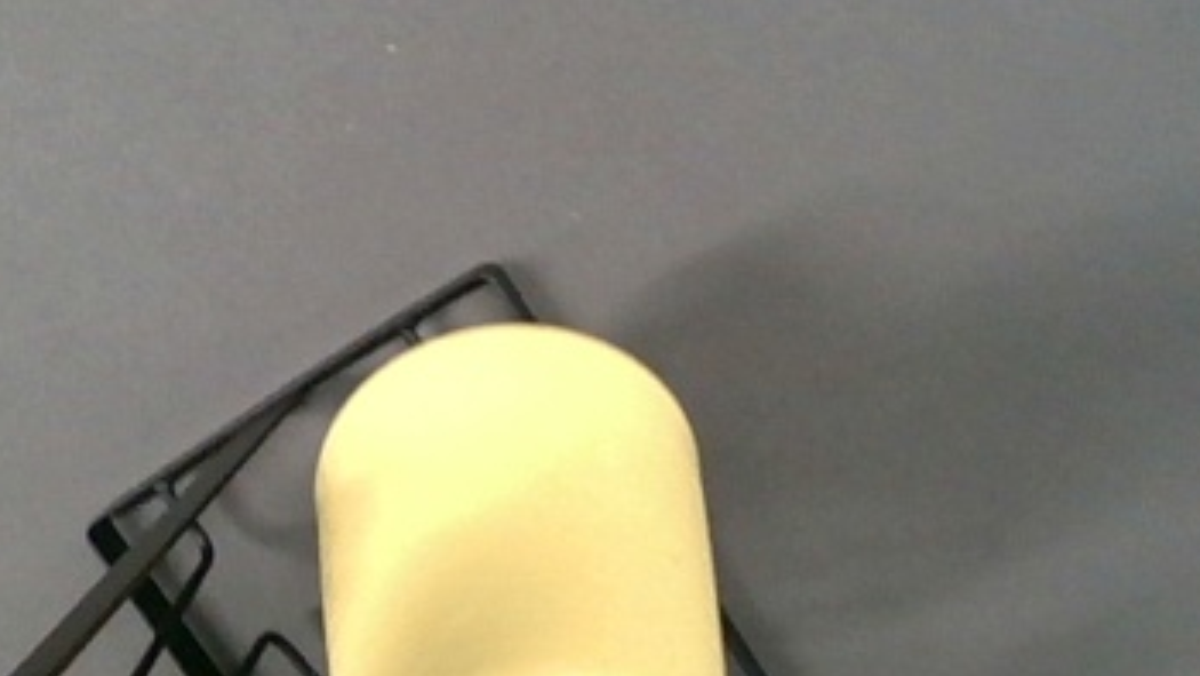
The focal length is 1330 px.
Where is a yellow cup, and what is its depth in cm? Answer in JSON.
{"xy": [522, 639], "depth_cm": 18.4}
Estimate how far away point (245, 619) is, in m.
0.363
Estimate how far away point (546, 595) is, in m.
0.189
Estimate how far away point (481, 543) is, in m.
0.195
